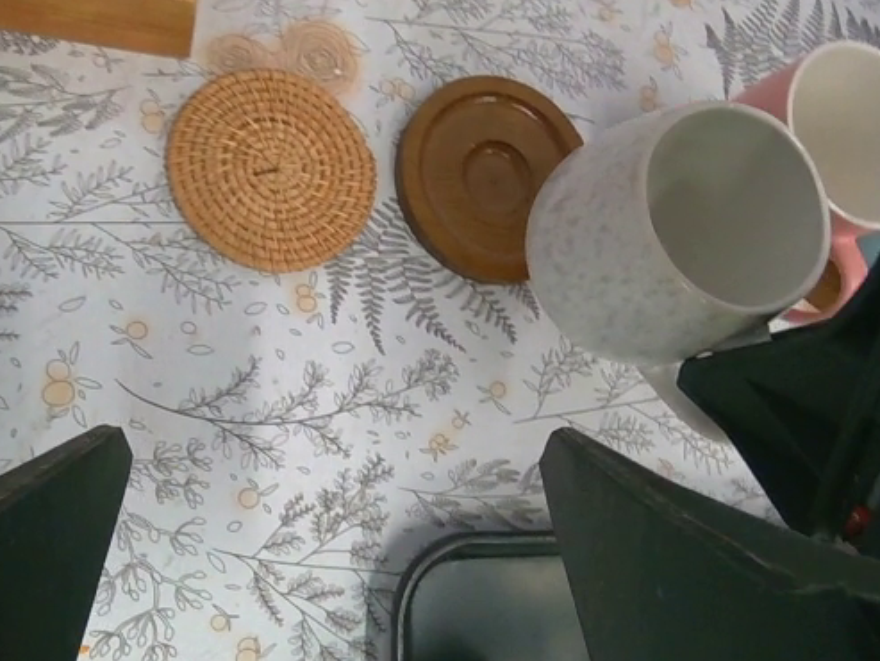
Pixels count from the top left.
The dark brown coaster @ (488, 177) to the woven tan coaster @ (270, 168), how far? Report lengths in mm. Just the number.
113
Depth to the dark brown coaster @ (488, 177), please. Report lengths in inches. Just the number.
14.1
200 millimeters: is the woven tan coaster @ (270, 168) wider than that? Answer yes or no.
No.
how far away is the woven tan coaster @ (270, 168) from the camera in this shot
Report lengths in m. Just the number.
0.326
